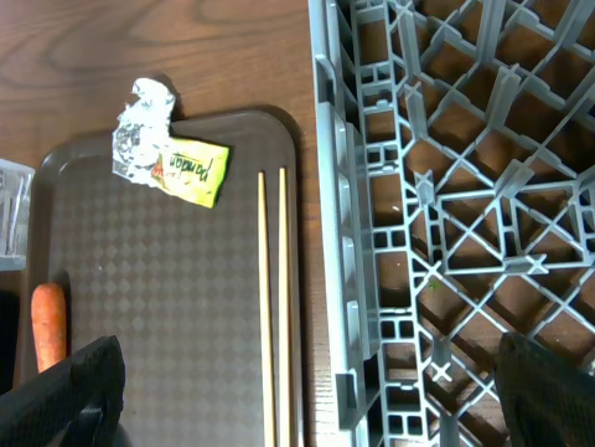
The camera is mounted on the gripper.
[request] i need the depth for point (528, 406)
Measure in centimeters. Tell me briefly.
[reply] Maybe 7.7cm.
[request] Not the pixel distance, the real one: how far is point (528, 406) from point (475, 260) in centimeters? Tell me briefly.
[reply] Looks like 22.5cm.
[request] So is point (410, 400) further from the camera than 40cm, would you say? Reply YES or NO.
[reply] NO
